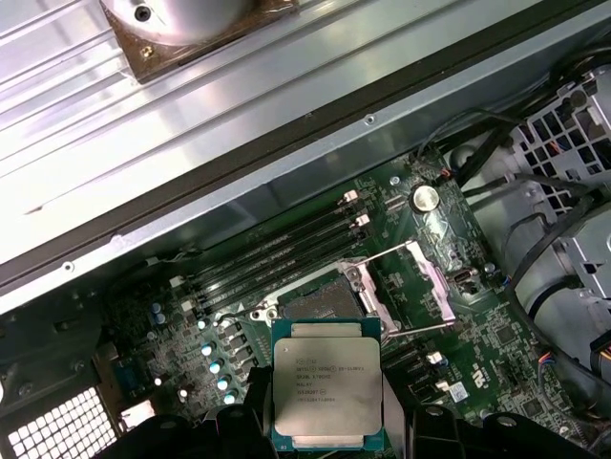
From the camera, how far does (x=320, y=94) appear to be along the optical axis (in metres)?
0.318

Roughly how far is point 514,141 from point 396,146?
12.1cm

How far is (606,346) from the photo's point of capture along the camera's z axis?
0.257m

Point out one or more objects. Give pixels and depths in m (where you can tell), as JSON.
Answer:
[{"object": "cpu cover", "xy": [434, 279]}, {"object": "socket", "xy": [320, 304], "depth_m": 0.294}]

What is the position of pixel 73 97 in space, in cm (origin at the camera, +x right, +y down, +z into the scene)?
(-20.2, -11.9, 32.5)

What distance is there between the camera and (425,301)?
29.6cm

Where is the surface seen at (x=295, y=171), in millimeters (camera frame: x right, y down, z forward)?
(-4, -27, 161)

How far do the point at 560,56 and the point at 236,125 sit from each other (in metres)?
0.231

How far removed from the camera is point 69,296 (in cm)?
22.8

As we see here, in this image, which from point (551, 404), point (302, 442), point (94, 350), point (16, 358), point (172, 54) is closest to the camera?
point (302, 442)

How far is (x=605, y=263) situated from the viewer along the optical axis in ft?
0.702

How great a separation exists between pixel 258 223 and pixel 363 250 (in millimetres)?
86

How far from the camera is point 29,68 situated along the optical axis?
0.327 metres

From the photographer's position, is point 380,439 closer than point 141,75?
Yes

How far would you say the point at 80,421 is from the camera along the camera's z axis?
0.235 metres

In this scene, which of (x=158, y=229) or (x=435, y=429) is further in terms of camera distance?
(x=158, y=229)

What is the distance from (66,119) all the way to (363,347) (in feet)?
1.060

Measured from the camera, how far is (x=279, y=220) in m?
0.302
